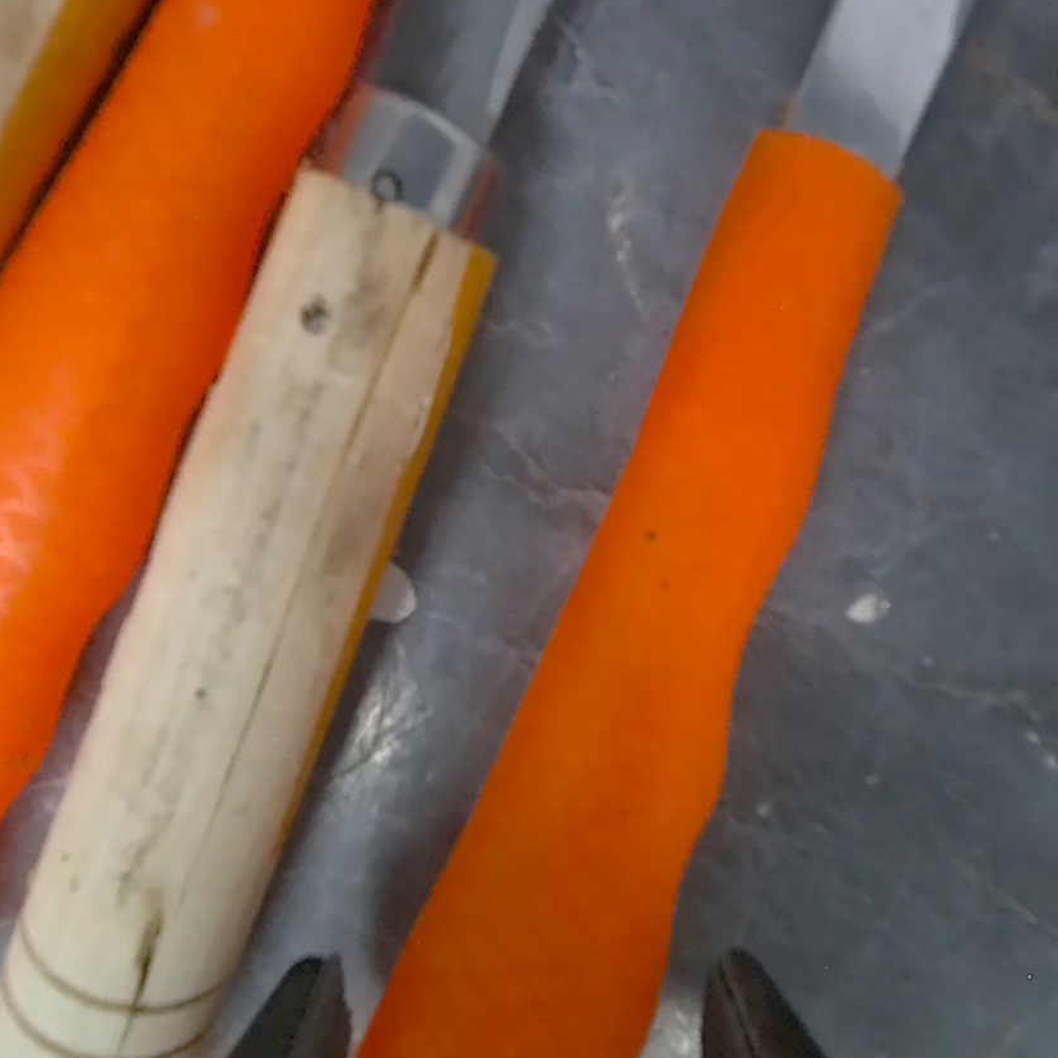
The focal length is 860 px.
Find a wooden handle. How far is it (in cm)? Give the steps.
Location: (306, 455)
Edges: (92, 720), (298, 795)
Size in the image = √((298 - 92)² + (795 - 720)²) = 219 px
True size ≈ 2.2 cm
Distance = focal length · true size / size in the image = 860 · 2.2 / 219 = 8.6 cm
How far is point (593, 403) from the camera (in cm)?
9.7
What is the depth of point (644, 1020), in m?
0.084
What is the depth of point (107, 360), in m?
0.087
